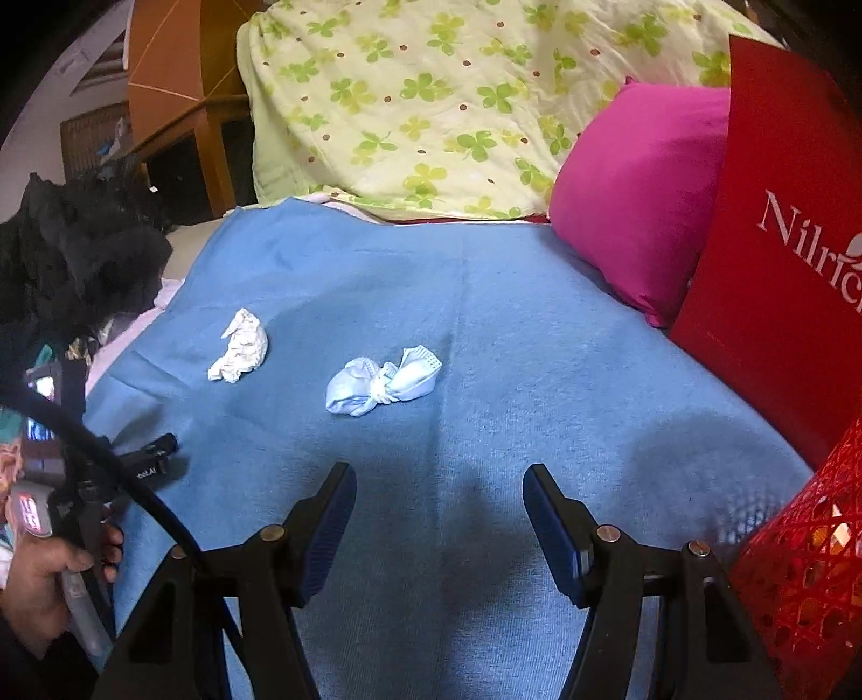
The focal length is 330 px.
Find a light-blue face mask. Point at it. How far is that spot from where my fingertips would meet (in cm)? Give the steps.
Where the fingertips would meet: at (439, 471), depth ≈ 12.9 cm
Light-blue face mask: at (363, 385), depth ≈ 22.4 cm
Ahead = object depth − fingertip depth = 22.4 − 12.9 = 9.5 cm
Right of the fingertips ≈ -5.1 cm
Down from the fingertips ≈ -3.3 cm
Distance = √(ahead² + right² + down²) = √(9.5² + (-5.1)² + (-3.3)²) = 11.3 cm
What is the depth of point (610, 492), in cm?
17.8
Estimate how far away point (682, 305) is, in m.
0.26
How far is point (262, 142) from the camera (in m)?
0.71
